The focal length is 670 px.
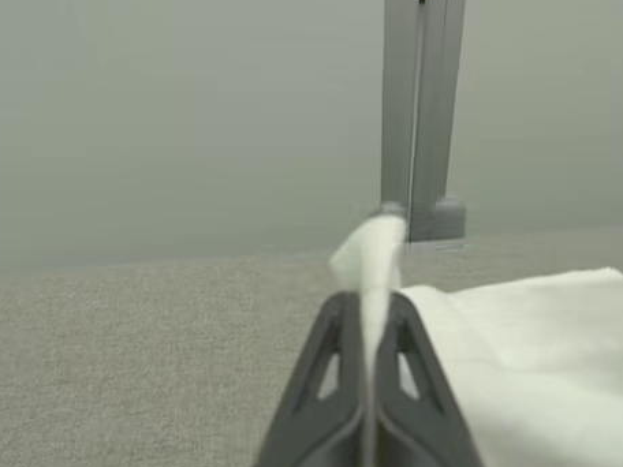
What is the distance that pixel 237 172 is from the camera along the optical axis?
70.0 cm

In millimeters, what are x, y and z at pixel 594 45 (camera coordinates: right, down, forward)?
(283, -187, 655)

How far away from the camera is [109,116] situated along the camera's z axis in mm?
665

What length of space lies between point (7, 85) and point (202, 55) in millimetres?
184

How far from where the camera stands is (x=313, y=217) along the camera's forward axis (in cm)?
73.1

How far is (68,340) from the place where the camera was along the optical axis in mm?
339

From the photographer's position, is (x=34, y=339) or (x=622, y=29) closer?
(x=34, y=339)

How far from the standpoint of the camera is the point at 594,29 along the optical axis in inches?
25.47

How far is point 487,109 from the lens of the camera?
0.681 m

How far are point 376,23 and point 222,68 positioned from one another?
0.152 metres

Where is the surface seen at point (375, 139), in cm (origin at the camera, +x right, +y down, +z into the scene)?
(6.8, -9.7, 69.4)

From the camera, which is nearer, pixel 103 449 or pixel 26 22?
pixel 103 449

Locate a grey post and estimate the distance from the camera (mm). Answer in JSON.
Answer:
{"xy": [433, 14], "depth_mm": 632}

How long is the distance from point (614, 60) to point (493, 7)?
0.142 m

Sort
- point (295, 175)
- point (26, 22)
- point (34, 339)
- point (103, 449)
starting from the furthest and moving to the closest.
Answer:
point (295, 175) → point (26, 22) → point (34, 339) → point (103, 449)

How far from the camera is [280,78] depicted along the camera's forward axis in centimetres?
65.8

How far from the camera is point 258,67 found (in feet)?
2.138

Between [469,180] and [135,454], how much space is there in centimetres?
53.4
